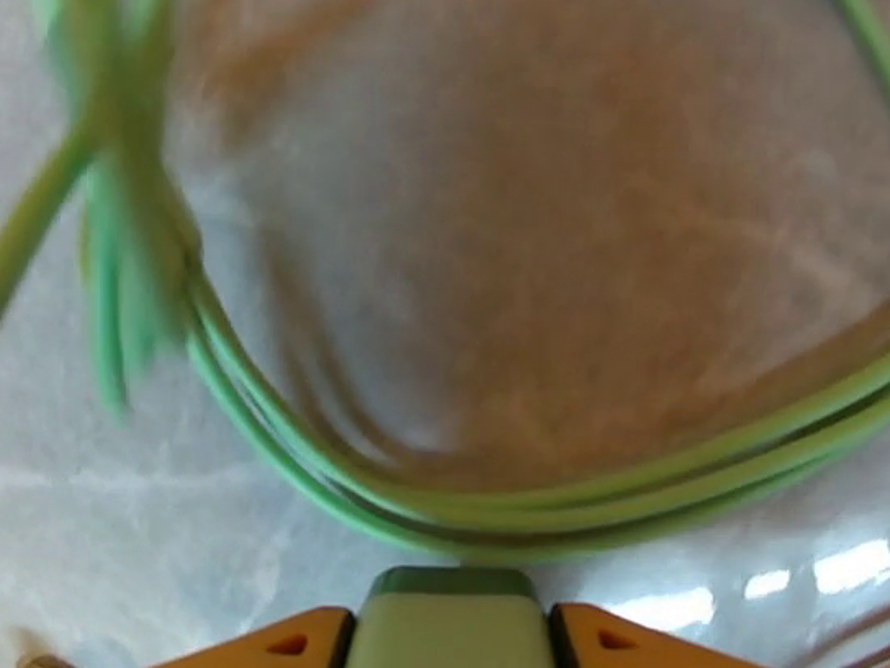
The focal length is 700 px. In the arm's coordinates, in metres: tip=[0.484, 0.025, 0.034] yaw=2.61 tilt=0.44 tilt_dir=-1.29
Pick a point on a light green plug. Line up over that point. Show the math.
Light green plug: pixel (452, 657)
Spot straight below the gripper: (465, 610)
Offset right in the image ≈ 0.003 m
Offset up in the image ≈ 0.002 m
Image right, in the arm's axes = (cos(yaw), sin(yaw)) = (cos(2.61), sin(2.61)) = (-0.862, 0.507)
Image up, in the arm's axes = (-sin(yaw), cos(yaw)) = (-0.507, -0.862)
Move = offset right × image right + offset up × image up = 0.003 × (-0.862, 0.507) + 0.002 × (-0.507, -0.862) = (-0.004, 0.000) m
Goal = tip + move = (0.484, 0.025) + (-0.004, 0.000) = (0.480, 0.025) m
Distance to move = √((-0.004)² + 0.000²) = 0.004 m
Lined up to begin with (within 0.02 m)? 0.004 < 0.02, so yes
